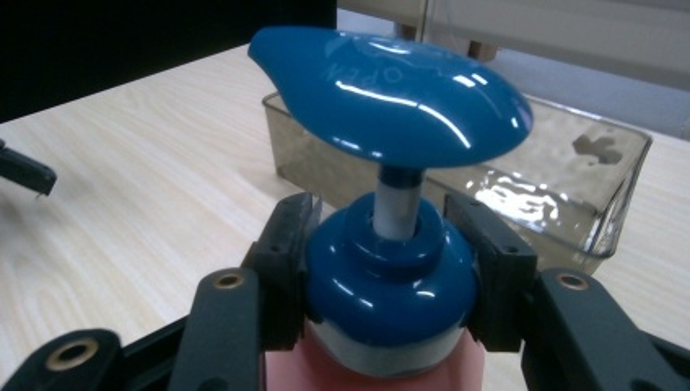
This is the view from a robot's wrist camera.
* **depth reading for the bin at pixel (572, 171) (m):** 0.310
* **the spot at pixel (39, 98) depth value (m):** 0.848
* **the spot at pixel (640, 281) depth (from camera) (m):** 0.256
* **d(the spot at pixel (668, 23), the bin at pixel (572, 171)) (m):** 1.399
